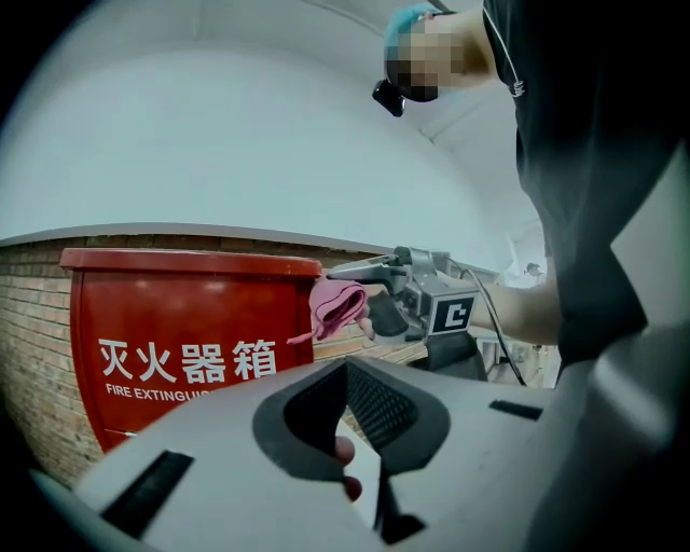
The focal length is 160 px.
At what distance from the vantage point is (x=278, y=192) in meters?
0.45

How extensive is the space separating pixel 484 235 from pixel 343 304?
2144mm

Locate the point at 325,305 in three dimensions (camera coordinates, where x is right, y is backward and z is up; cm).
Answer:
(-2.1, -17.7, -3.2)

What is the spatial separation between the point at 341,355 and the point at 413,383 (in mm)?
628

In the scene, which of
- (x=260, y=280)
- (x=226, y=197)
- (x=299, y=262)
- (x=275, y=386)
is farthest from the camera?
(x=226, y=197)

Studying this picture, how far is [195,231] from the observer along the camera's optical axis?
360mm

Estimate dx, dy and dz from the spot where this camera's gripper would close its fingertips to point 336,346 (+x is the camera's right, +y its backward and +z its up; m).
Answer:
(-0.036, -0.517, -0.230)

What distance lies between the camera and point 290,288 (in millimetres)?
193

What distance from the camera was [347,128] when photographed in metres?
0.65

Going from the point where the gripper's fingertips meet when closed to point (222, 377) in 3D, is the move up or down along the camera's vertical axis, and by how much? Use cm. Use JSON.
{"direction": "down", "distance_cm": 5.8}

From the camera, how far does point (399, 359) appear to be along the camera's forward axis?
31.76 inches

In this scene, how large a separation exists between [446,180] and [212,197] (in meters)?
1.62

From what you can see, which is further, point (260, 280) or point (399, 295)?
point (399, 295)

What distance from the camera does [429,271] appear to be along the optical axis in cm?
19.1

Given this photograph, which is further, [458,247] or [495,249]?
[495,249]

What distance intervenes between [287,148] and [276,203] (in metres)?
0.24

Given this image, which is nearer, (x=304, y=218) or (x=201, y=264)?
(x=201, y=264)

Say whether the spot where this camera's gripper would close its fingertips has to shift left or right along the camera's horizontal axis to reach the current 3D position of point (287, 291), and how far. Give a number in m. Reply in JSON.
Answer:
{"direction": "left", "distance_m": 0.076}

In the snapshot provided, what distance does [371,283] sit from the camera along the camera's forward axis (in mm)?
216

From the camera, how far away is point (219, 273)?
14.5cm

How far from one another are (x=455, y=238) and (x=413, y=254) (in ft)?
3.72

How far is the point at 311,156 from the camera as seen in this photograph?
0.52m

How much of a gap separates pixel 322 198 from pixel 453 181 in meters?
1.48

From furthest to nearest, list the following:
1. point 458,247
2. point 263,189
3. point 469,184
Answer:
point 469,184, point 458,247, point 263,189

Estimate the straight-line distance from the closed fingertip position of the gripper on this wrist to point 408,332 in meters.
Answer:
0.09

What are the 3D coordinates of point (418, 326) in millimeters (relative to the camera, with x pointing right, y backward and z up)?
(85, -171, -56)

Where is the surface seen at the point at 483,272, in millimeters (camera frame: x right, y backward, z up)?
(1491, -1429, 46)
